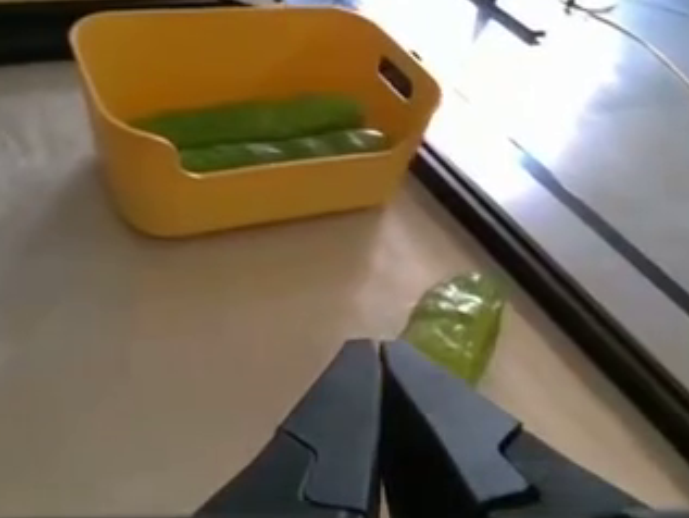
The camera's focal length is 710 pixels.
As far as I can tell, point (492,3) is 332.7 centimeters from the camera.
Seen from the camera, point (668,42) lies at a depth of 340.9 centimeters.
Measured from the camera, point (96,57) sits behind point (396,381) by 34.2 centimeters.
Point (668,42) and point (333,96) are 344.6 centimeters apart.
The estimated depth of point (279,199) from the camera is 41.5 centimeters.
Point (261,255) is at a depth of 41.2 centimeters.
